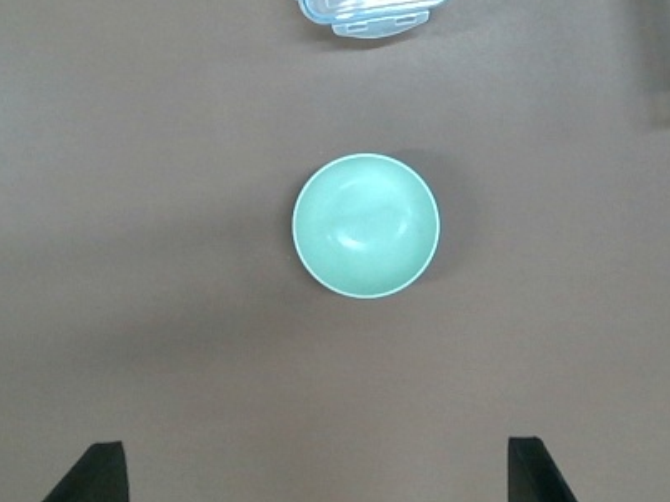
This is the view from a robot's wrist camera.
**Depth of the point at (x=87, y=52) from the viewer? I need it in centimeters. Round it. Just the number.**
62

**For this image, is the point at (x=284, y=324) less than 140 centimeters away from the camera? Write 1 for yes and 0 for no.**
1

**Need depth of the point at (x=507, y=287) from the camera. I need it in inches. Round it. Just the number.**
25

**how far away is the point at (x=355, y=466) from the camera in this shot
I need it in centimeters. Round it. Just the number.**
68

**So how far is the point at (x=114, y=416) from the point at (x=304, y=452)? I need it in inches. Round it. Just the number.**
8

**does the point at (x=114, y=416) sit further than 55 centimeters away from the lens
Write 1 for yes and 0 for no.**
1

